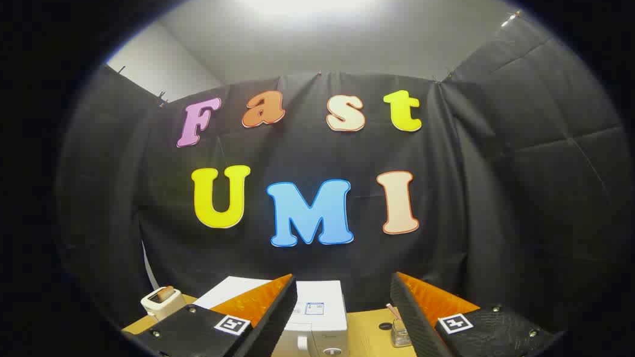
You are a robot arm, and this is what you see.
(1) How far is the dark round disc at (384, 325) to the white microwave at (317, 327)?
Solution: about 42.1 cm
(2) How far from the camera would you say the white microwave at (317, 327) is?
Solution: about 29.9 cm
(3) Which sits further from the lens, the dark round disc at (384, 325) or pixel (434, 81)?
Solution: pixel (434, 81)
(4) How far back from the lens is pixel (297, 198)?
Solution: about 81.5 cm
